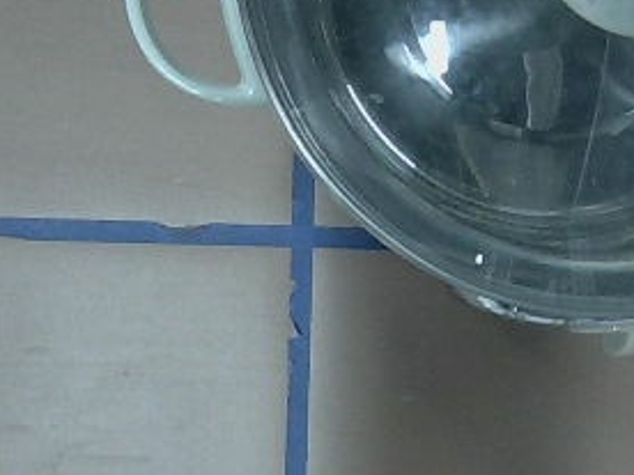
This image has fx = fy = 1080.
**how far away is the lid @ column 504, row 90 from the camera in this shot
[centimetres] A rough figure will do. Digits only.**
43

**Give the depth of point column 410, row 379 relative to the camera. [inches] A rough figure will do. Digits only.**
19

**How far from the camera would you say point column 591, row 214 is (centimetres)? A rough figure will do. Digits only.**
41

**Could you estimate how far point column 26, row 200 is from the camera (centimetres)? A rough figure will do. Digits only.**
49

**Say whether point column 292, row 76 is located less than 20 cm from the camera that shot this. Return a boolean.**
false

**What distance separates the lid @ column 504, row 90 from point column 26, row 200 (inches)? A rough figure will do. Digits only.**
8

